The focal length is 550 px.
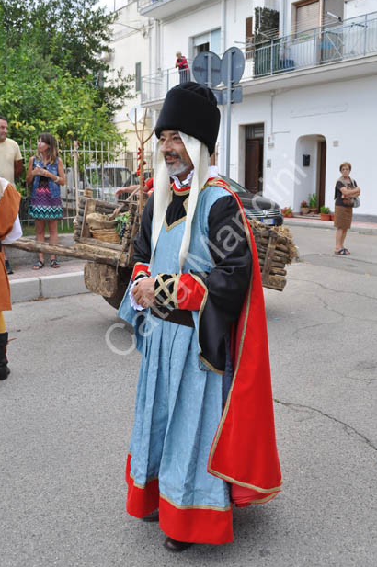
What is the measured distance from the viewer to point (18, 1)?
20.1m

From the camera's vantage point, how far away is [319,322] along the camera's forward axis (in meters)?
6.26

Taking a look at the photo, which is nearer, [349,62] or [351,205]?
[351,205]

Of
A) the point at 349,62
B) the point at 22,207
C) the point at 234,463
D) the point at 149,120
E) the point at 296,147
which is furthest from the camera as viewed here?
the point at 149,120

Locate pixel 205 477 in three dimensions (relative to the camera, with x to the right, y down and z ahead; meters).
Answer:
(0.07, 0.82, 2.35)

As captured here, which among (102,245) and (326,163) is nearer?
(102,245)

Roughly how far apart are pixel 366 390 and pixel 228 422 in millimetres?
2358

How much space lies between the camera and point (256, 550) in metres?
2.47

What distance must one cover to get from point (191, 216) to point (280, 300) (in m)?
5.23

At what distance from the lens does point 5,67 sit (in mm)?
10620

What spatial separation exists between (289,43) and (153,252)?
18.0 m

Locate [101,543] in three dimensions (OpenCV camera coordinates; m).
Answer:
(-0.39, 1.17, 2.52)

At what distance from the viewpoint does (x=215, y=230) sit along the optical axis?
90.7 inches

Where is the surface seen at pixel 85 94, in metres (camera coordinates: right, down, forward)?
(-2.11, -3.91, 11.40)

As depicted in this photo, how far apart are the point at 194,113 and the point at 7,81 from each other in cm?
840

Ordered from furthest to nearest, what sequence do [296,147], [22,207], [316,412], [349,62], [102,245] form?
[296,147] → [349,62] → [22,207] → [102,245] → [316,412]

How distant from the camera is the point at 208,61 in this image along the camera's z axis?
28.7 feet

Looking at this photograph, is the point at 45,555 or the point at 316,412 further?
the point at 316,412

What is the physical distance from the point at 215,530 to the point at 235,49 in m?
7.74

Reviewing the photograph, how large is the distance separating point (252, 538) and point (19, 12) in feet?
70.1

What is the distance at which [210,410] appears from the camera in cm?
235

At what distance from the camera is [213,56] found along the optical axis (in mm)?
8783

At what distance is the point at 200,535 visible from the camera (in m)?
2.35
